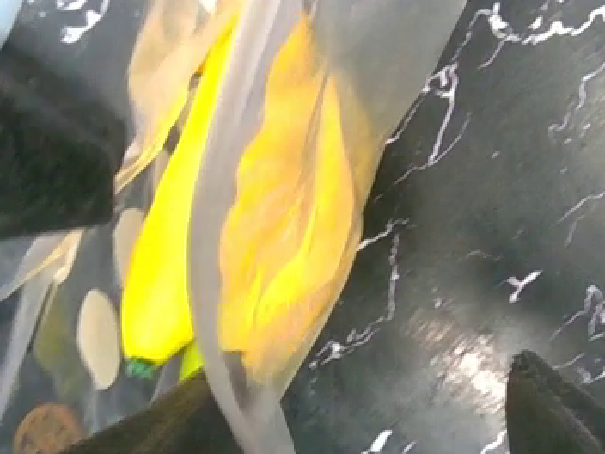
Which is further into the scene, the spot at 545,257 or the spot at 181,423? -> The spot at 545,257
Find the depth of the spot at 408,233. -> 0.314 meters
need distance the spot at 181,423 to the spot at 451,7 -> 0.245 meters
